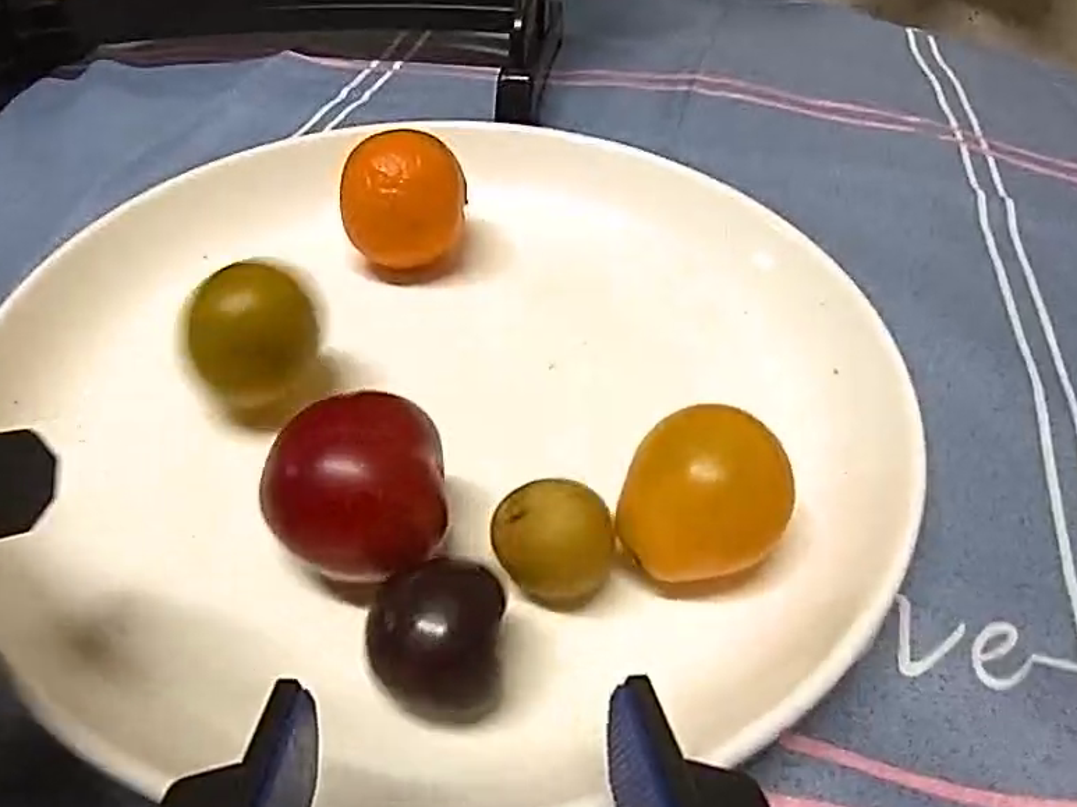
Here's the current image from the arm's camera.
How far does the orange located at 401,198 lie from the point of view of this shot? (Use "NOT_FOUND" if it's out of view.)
0.251 m
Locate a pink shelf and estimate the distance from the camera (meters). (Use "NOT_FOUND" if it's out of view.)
NOT_FOUND
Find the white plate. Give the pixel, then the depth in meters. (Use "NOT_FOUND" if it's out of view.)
659,244, 0.268 m
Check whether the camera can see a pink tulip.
nope
